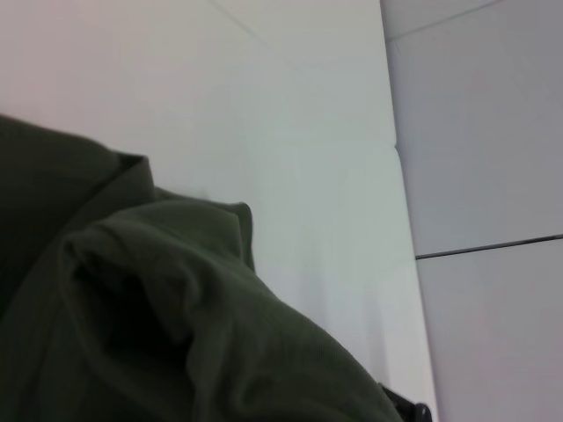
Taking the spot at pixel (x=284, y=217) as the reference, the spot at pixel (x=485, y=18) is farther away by 35.7 centimetres.
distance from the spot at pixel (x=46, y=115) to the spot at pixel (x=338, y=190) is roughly 38.9 centimetres
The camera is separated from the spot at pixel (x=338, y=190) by 61.9 centimetres.
